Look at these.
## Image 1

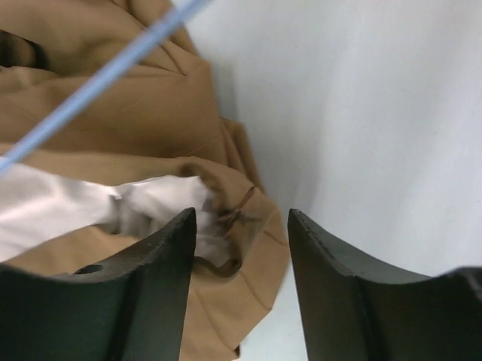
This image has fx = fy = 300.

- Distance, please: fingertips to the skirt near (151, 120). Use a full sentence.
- The skirt near (151, 120) lies roughly 3.5 inches from the fingertips.
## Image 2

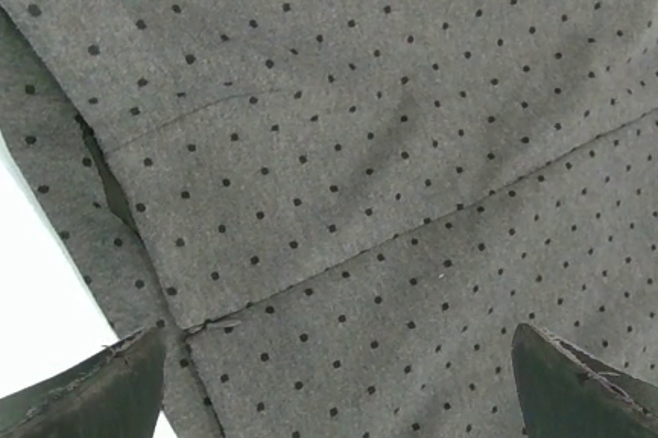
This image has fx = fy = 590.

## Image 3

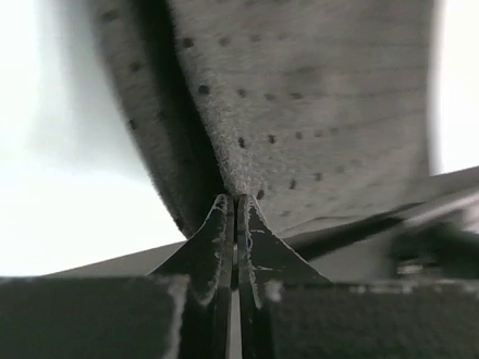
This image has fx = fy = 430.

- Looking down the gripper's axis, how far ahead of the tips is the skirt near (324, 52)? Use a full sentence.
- Ignoring sideways offset, the skirt near (324, 52) is ahead of the fingertips along the gripper's pointing direction by 5.4 inches.
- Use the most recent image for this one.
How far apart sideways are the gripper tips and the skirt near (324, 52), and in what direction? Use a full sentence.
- Taken left-right from the claw, the skirt near (324, 52) is located 2.2 inches right.
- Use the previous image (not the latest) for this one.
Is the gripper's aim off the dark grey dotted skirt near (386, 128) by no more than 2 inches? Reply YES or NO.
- NO
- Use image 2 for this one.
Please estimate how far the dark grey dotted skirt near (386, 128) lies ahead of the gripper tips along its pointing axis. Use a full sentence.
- Ignoring sideways offset, the dark grey dotted skirt near (386, 128) is ahead of the fingertips along the gripper's pointing direction by 7.0 inches.
